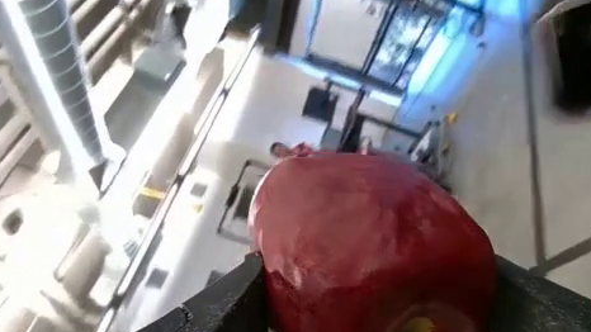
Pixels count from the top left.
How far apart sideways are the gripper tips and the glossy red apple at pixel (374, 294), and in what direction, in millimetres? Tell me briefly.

Estimate: 3 millimetres to the left.

